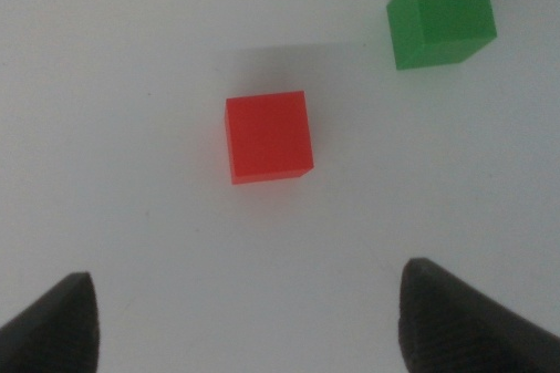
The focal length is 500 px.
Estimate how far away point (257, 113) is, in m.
0.306
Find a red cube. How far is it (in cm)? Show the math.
Position in the image: (268, 137)
Edge pixels: (228, 141), (308, 132)
Size in the image = √((308 - 228)² + (141 - 132)²) = 81 px
Actual size ≈ 4.9 cm
Depth = focal length · actual size / size in the image = 500 · 4.9 / 81 = 30.2 cm
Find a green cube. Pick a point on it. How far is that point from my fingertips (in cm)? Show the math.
Where the fingertips would meet: pixel (258, 296), depth ≈ 11.9 cm
Green cube: pixel (442, 19), depth ≈ 32.2 cm
Ahead = object depth - fingertip depth = 32.2 - 11.9 = 20.3 cm
Right of the fingertips ≈ 12.4 cm
Down from the fingertips ≈ -12.9 cm
Distance = √(ahead² + right² + down²) = √(20.3² + 12.4² + (-12.9)²) = 27.1 cm
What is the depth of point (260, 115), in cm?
30.6
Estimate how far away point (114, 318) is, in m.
0.339
